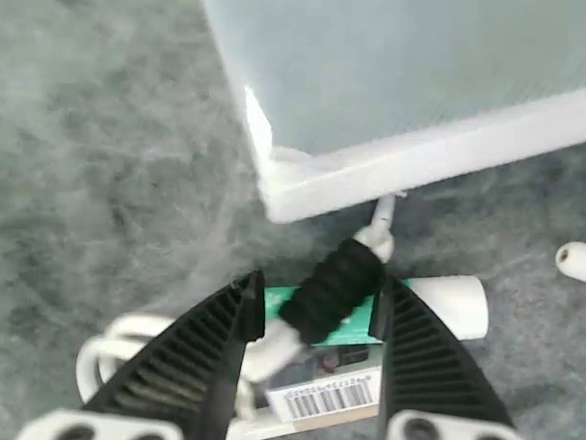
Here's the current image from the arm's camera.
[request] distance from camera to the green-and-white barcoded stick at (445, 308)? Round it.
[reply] That's 14 centimetres.
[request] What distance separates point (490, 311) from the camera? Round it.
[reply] 15 centimetres from the camera.
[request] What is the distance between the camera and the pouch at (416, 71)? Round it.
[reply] 13 centimetres, roughly.
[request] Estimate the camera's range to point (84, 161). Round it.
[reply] Point (84, 161) sits about 15 centimetres away.
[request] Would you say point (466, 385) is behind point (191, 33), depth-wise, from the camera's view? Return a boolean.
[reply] false
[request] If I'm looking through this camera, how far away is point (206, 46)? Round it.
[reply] I'd estimate 13 centimetres.
